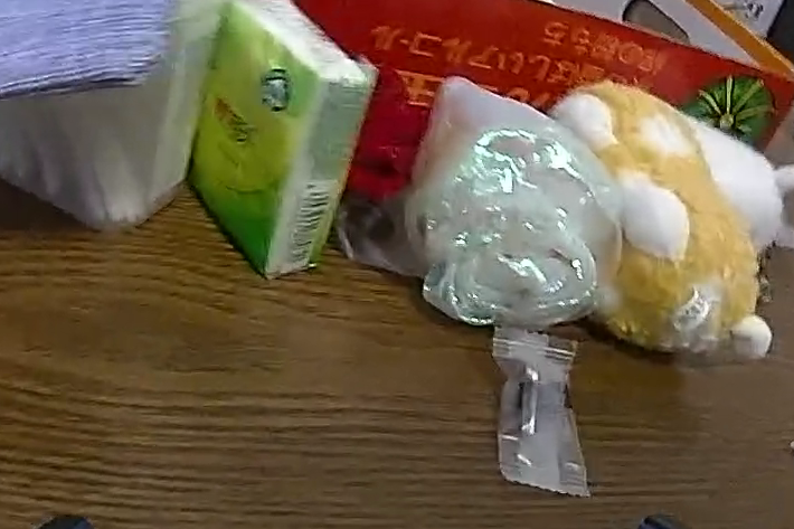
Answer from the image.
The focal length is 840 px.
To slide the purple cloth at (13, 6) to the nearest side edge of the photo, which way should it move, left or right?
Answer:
left
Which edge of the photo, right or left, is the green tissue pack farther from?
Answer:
right
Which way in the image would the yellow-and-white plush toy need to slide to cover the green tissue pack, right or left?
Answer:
left
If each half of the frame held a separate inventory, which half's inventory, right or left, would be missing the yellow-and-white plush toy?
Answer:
left
